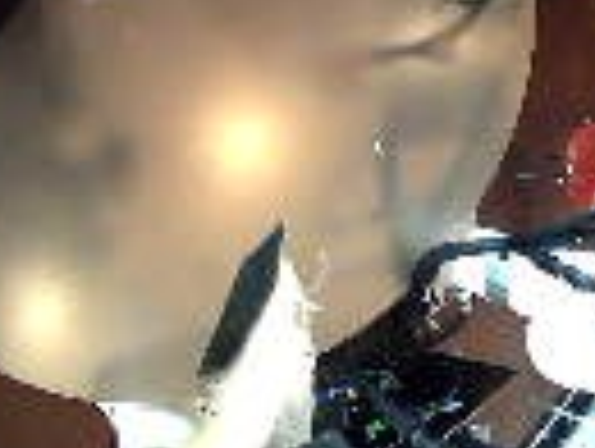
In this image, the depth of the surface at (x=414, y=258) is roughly 0.398 meters.
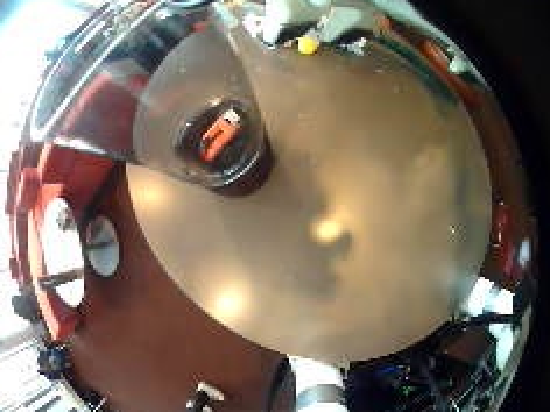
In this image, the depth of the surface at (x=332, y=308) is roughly 0.256 meters.
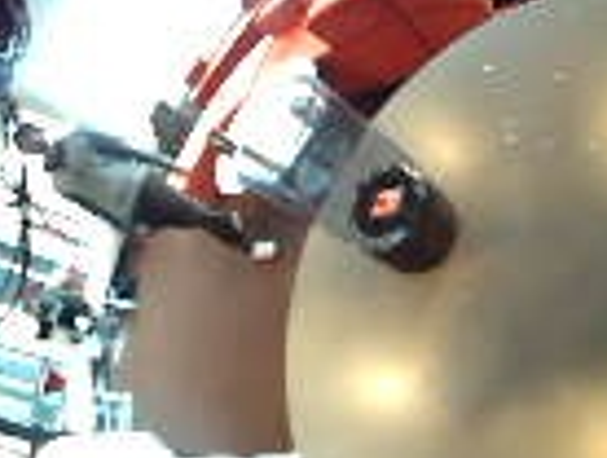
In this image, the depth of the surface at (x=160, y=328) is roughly 3.322 meters.
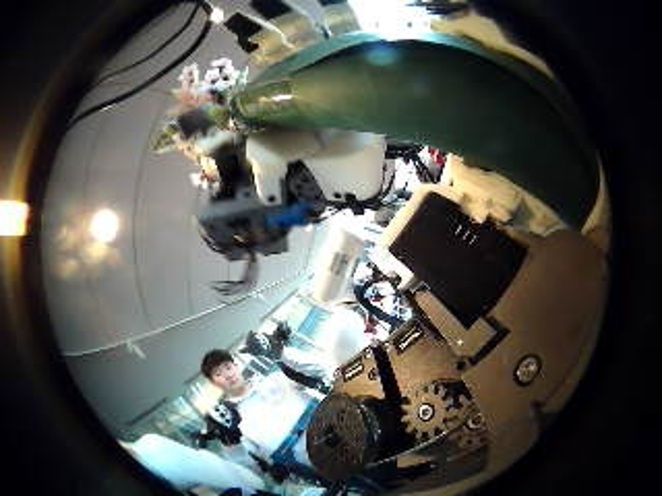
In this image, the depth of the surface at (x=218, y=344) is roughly 1.716 meters.
